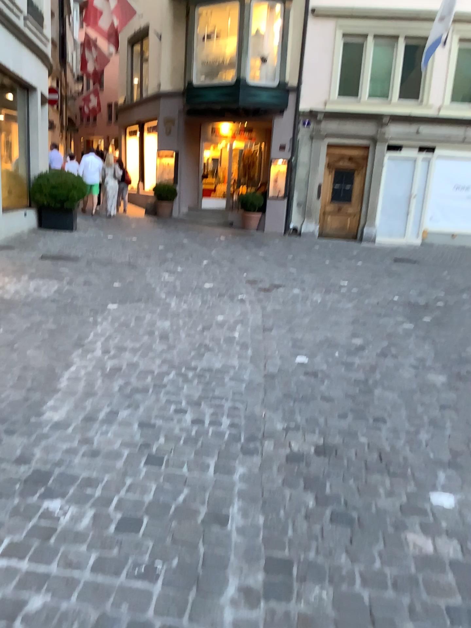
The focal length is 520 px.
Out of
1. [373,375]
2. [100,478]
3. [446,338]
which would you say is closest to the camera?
[100,478]

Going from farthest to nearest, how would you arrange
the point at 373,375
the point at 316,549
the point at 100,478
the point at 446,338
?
the point at 446,338 → the point at 373,375 → the point at 100,478 → the point at 316,549

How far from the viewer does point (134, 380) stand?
314cm

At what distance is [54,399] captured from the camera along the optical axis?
109 inches

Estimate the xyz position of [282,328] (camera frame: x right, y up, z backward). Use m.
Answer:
(0.40, -0.18, -4.40)

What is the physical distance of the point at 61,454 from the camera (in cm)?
228

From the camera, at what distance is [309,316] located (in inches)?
189

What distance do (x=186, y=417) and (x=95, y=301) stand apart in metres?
2.37

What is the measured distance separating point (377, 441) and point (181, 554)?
49.1 inches

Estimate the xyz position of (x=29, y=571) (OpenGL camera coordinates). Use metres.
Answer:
(-0.63, -0.81, -1.60)

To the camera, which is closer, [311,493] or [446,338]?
[311,493]

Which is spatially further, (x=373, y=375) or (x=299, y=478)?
(x=373, y=375)

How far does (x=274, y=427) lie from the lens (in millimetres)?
2697

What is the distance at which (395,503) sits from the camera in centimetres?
209

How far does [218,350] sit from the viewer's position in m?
3.79

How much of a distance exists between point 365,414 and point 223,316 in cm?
200

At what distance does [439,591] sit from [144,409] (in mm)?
1625

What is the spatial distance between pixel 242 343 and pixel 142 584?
2473 millimetres

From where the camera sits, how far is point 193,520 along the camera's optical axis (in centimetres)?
191

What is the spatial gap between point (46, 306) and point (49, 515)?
2865mm

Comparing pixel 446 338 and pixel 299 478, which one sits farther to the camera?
pixel 446 338

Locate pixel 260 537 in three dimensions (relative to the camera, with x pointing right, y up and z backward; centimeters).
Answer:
(9, -82, -186)

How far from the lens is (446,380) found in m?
3.45
